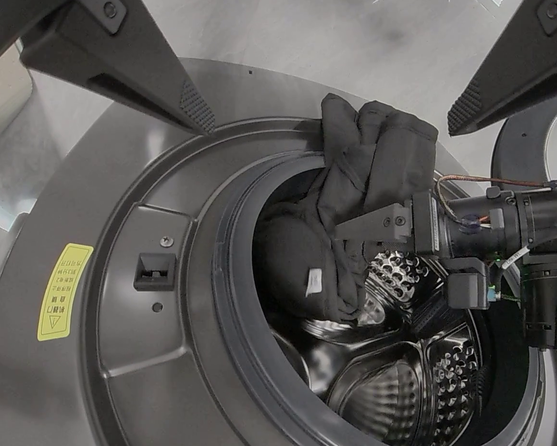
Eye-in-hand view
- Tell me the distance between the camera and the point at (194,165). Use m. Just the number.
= 0.208
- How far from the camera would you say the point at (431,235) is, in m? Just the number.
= 0.158
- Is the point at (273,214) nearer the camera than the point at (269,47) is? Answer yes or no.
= yes
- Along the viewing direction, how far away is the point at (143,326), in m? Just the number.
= 0.112
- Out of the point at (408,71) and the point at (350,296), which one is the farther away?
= point at (408,71)
